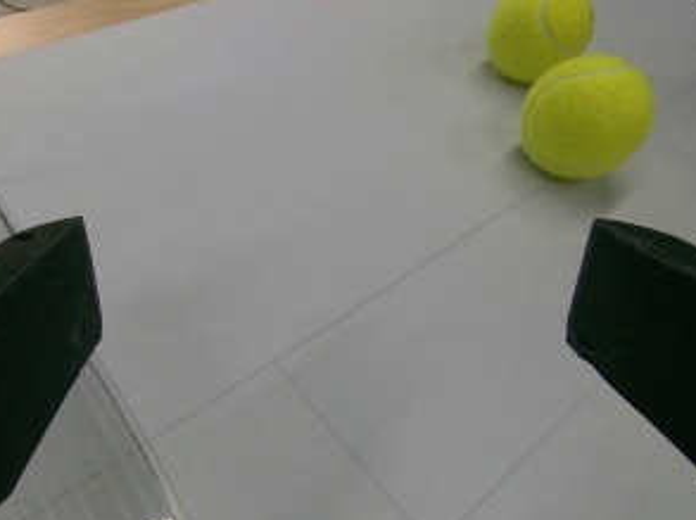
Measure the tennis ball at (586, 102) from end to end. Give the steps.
True size ≈ 6.3 cm
Endpoints: (586, 55), (586, 176)
Size in pixels = 176 - 55 = 121 px
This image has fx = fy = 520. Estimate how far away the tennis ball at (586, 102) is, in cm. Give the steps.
Depth = focal length * true size / size in pixels = 520 * 6.3 / 121 = 27.1 cm
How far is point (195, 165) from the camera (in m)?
0.29
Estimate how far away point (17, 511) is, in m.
0.17
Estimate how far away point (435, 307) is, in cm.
24.0
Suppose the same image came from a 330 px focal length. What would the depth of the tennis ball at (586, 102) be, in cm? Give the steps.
Depth = focal length * true size / size in pixels = 330 * 6.3 / 121 = 17.2 cm
